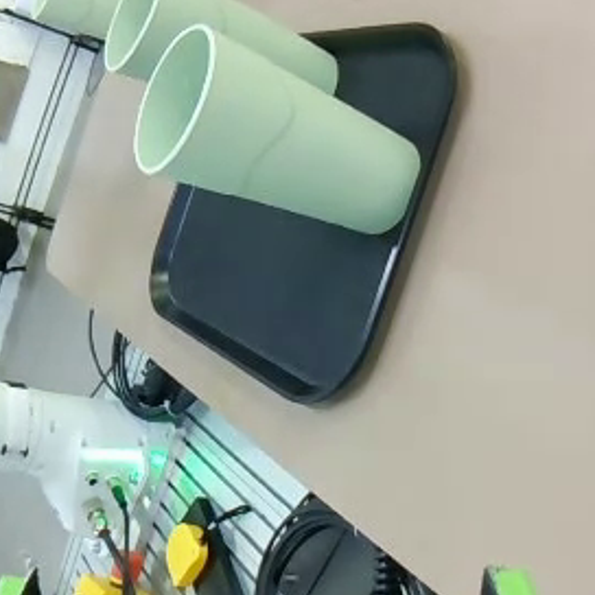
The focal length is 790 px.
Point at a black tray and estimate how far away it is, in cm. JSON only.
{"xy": [278, 289], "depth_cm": 58.1}
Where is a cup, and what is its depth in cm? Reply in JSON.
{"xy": [230, 125], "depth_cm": 39.1}
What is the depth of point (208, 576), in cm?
83.4
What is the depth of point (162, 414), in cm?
98.8
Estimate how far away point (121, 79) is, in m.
0.999
